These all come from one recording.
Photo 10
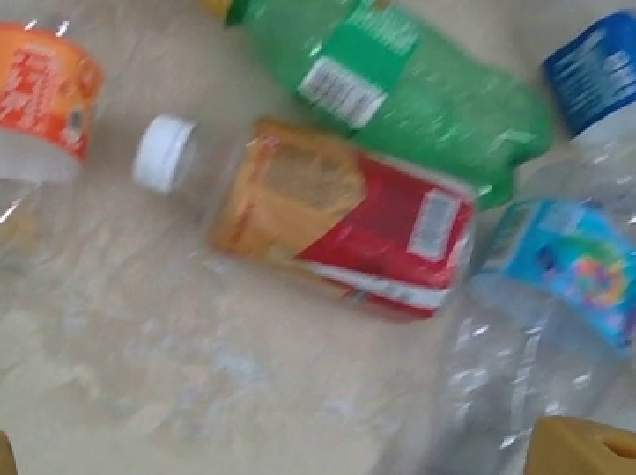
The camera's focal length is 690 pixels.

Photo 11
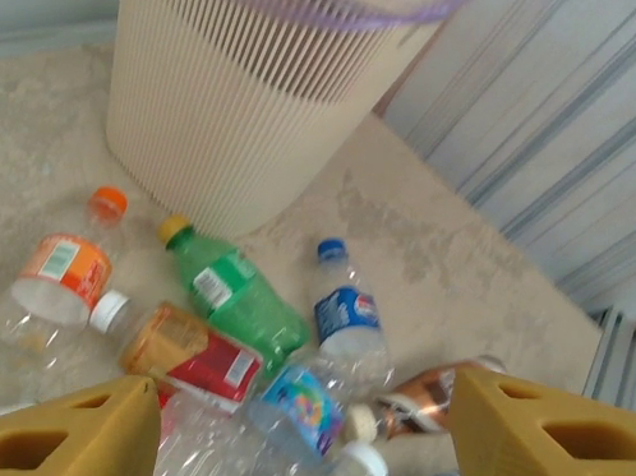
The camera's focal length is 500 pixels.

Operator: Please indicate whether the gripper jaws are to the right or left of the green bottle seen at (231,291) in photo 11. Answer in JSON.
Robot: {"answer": "right"}
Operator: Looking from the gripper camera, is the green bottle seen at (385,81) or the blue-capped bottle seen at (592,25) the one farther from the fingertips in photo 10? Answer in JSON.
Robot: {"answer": "blue-capped bottle"}
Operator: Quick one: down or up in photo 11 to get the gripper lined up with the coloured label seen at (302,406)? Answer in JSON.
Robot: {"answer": "down"}
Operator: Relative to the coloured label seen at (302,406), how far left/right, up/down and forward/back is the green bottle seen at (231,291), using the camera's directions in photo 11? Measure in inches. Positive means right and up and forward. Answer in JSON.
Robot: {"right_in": -2.2, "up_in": 3.2, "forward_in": 1.3}
